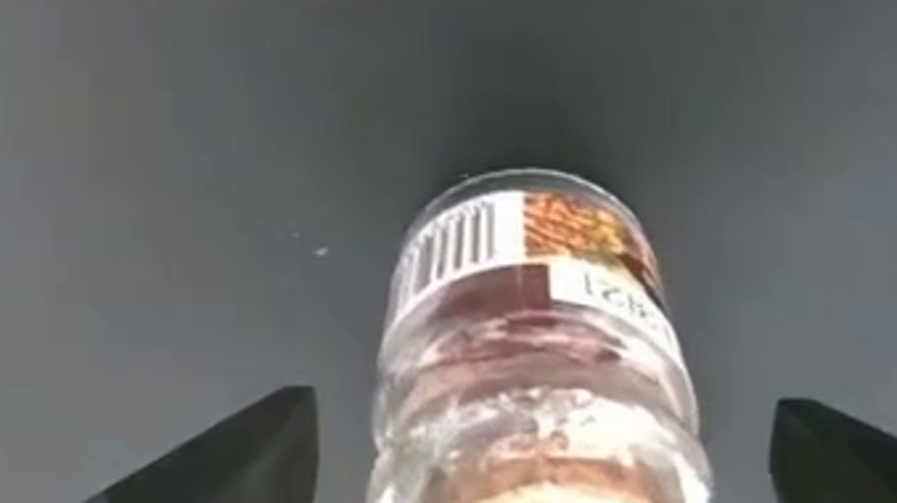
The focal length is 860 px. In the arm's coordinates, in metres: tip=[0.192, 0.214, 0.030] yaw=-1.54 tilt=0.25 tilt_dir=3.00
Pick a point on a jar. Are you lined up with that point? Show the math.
Jar: at (541, 467)
Going straight down, the gripper lands at: (554, 421)
Error right in the image: about -0.003 m
Error up in the image: about 0.012 m, after correcting for the viewing angle (in raw pixels, the point is below the landing spot)
Image right, in the arm's axes = (cos(yaw), sin(yaw)) = (cos(-1.54), sin(-1.54)) = (0.031, -1.000)
Image up, in the arm's axes = (-sin(yaw), cos(yaw)) = (1.000, 0.031)
Move = error right * image right + error up * image up = -0.003 * (0.031, -1.000) + 0.012 * (1.000, 0.031) = (0.012, 0.003) m
New position = tip + move = (0.192, 0.214) + (0.012, 0.003) = (0.204, 0.217) m
Length of the move = sqrt(0.012^2 + 0.003^2) = 0.012 m
Lined up (within 0.02 m)? 0.012 < 0.02, so yes
